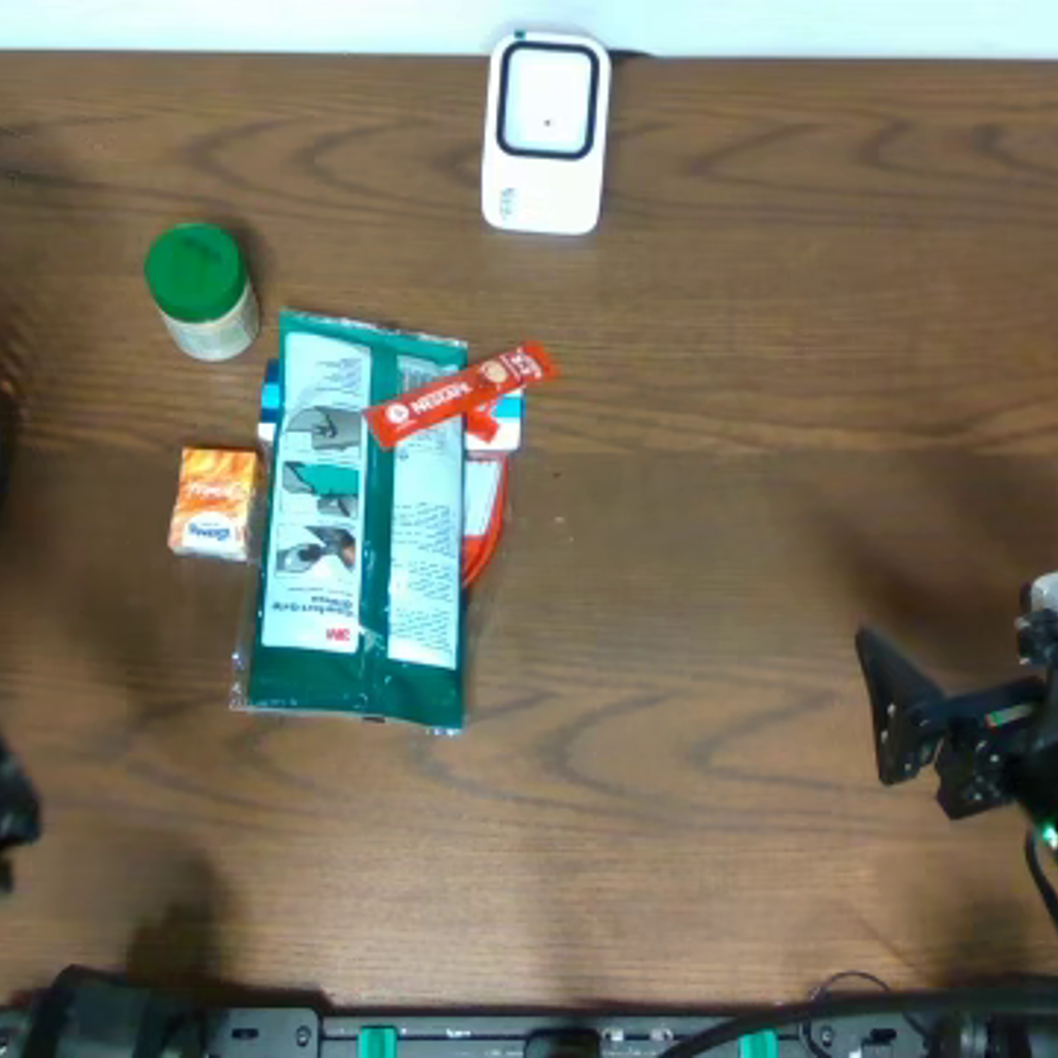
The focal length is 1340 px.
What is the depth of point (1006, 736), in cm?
62.6
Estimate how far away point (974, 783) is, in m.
0.647
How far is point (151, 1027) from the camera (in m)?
0.688
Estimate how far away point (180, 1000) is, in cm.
70.7
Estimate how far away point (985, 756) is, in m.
0.633
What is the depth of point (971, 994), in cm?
73.9
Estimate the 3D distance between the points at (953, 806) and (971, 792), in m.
0.012
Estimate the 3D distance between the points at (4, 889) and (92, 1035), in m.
0.226
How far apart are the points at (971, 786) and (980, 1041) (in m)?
0.156
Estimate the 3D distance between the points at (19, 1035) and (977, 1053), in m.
0.501
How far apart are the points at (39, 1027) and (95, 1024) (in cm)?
2.8
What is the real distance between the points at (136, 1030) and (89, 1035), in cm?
2.3
